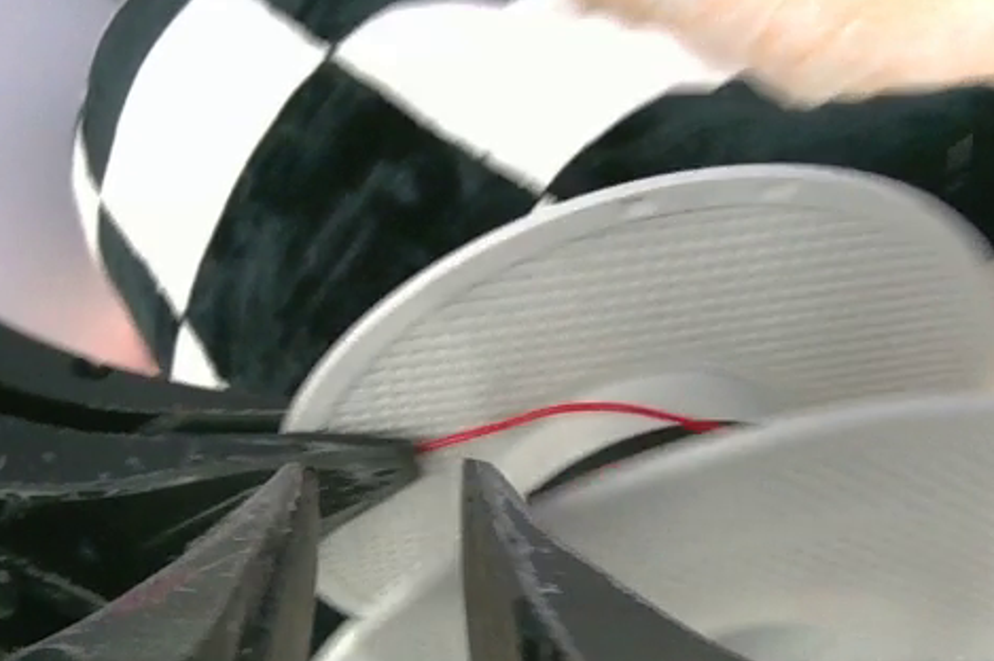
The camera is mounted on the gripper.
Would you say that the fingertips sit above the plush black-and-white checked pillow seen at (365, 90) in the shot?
no
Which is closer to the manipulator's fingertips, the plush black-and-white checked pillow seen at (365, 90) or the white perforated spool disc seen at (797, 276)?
the white perforated spool disc
